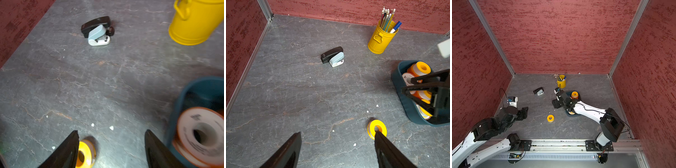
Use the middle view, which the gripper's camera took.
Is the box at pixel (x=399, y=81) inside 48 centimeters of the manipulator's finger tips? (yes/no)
Yes.
